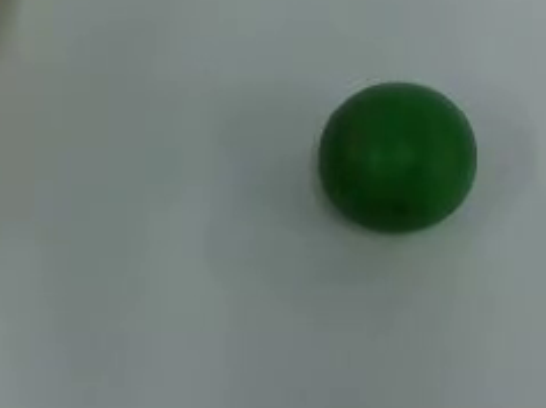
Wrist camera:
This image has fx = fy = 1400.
To slide the green ball to the horizontal centre of the photo, which way should it move, right or left?
left

If you swept your gaze across the photo from one side edge to the other, which edge, right or left, should you start from to reach the green ball as early as possible?
right

